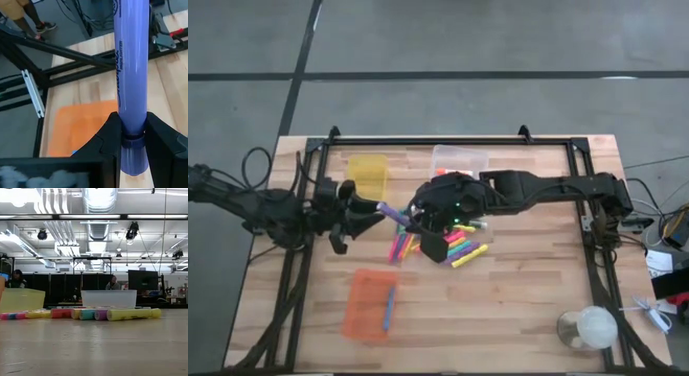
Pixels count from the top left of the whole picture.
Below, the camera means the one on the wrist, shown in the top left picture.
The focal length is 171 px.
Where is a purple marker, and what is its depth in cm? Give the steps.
Position in the image: (132, 78)
Edge pixels: (117, 87), (147, 87)
Size in the image = 147 - 117 = 30 px
Actual size: about 1.6 cm
Distance from the camera = focal length * actual size / size in the image = 171 * 1.6 / 30 = 9.1 cm
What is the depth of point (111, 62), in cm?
53.5
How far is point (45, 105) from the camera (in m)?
0.550
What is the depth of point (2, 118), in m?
1.722
